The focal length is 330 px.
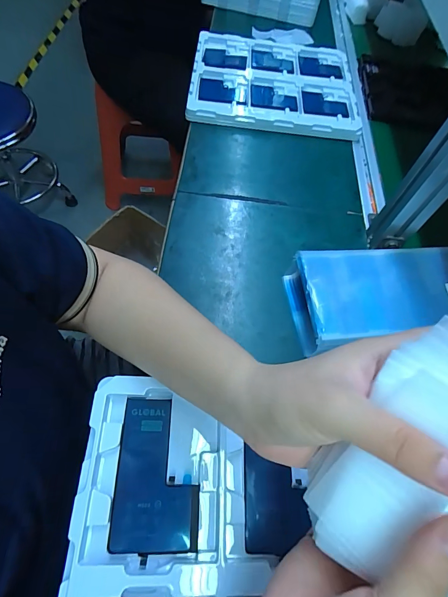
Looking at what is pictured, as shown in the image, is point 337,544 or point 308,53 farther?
point 308,53

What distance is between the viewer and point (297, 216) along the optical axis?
50.1cm

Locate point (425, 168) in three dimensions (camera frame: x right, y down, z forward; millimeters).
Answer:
(235, -152, 383)

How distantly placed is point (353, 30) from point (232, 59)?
37.6cm

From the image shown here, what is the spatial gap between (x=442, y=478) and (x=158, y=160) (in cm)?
154.8

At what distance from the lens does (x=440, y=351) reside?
153mm

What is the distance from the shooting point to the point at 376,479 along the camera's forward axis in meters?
0.16

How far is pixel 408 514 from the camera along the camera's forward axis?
14.8 cm

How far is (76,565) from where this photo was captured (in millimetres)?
226

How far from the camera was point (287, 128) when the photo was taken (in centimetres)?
59.1

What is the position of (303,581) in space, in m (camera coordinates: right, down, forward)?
(0.043, 0.152, 0.175)

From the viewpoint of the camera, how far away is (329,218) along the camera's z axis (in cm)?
50.2

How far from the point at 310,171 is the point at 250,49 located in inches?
14.25

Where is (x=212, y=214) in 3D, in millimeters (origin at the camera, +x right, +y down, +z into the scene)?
(-18, -125, 488)

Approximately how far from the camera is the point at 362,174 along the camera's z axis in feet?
1.89

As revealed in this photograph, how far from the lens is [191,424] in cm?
28.2

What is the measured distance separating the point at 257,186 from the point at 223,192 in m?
0.06

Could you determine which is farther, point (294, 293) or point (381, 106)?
point (381, 106)

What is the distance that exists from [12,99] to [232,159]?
1.01 m

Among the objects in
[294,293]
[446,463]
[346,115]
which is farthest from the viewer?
[346,115]

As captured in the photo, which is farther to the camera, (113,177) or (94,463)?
(113,177)

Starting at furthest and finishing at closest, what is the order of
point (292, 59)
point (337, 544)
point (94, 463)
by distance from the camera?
1. point (292, 59)
2. point (94, 463)
3. point (337, 544)

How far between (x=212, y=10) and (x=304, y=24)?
0.739ft
